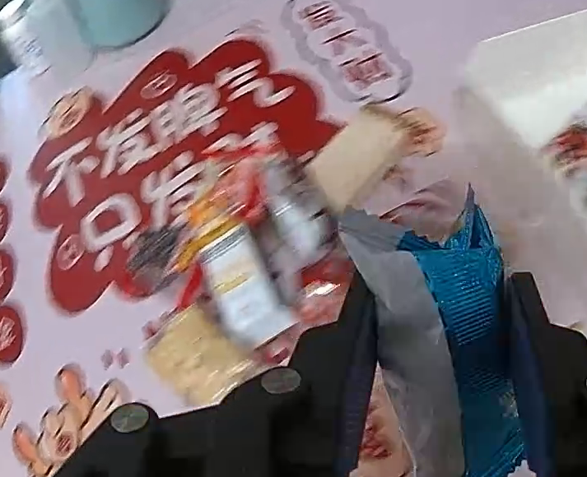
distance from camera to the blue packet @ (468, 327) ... 10.9 cm
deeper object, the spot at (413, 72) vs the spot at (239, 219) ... The spot at (413, 72)
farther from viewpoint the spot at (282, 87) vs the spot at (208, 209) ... The spot at (282, 87)
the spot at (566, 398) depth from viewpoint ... 7.2 cm
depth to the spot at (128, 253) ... 44.2 cm
